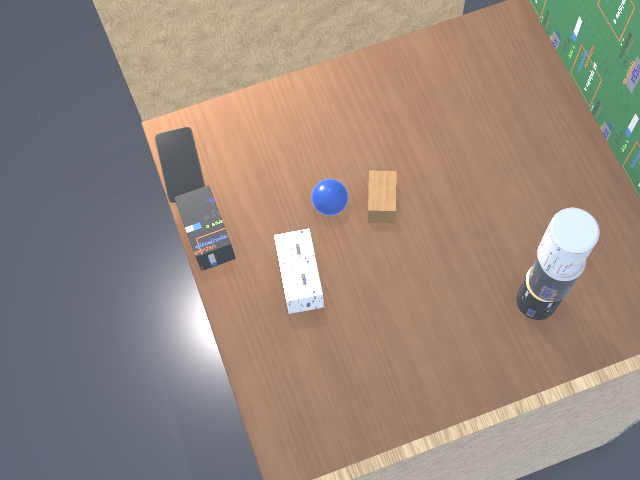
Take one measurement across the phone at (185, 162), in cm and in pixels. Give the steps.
Physical size: about 7.2 cm
Edges: (162, 168), (198, 160)
Size in the image = sqrt((198 - 162)^2 + (168 - 160)^2) = 37 px
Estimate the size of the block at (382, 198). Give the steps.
Physical size: about 9.5 cm
Edges: (382, 171), (382, 222)
Size in the image = 222 - 171 = 51 px
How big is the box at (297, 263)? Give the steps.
Physical size: about 14.2 cm
Edges: (292, 232), (306, 310)
Size in the image = sqrt((306 - 292)^2 + (310 - 232)^2) = 79 px
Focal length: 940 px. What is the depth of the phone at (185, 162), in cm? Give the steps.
Depth = focal length * physical size / size in the image = 940 * 7.2 / 37 = 182.9 cm
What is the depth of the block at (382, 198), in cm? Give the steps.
Depth = focal length * physical size / size in the image = 940 * 9.5 / 51 = 175.1 cm
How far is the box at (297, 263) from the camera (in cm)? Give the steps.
Depth = focal length * physical size / size in the image = 940 * 14.2 / 79 = 169.0 cm
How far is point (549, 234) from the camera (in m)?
1.421
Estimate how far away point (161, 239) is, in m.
2.757
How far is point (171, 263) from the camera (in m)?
2.727
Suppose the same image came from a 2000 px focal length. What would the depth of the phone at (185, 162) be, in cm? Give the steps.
Depth = focal length * physical size / size in the image = 2000 * 7.2 / 37 = 389.2 cm
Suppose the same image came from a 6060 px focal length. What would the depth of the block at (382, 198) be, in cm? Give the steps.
Depth = focal length * physical size / size in the image = 6060 * 9.5 / 51 = 1128.8 cm
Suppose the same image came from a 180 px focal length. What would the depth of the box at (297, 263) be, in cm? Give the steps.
Depth = focal length * physical size / size in the image = 180 * 14.2 / 79 = 32.4 cm
